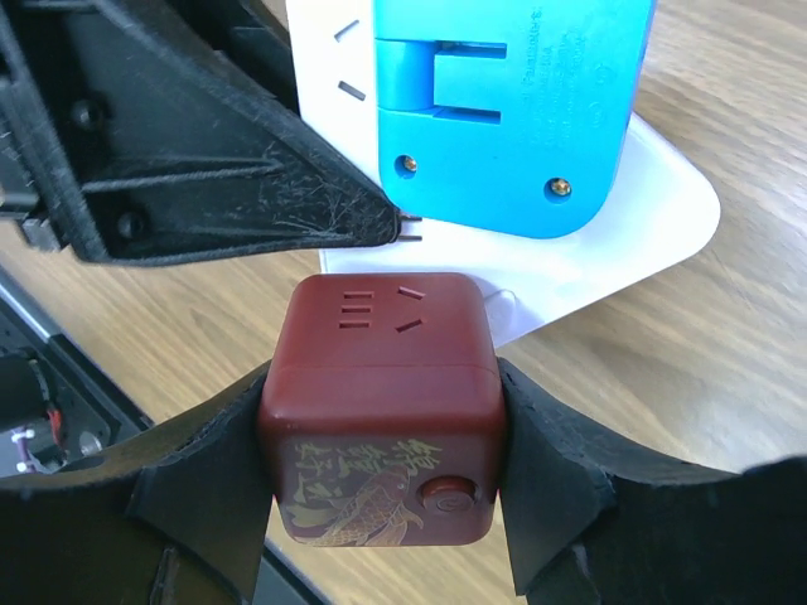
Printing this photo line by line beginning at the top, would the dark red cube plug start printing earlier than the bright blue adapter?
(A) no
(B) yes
A
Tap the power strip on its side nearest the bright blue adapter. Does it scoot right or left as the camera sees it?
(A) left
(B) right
B
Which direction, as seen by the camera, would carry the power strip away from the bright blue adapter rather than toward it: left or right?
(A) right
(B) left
A
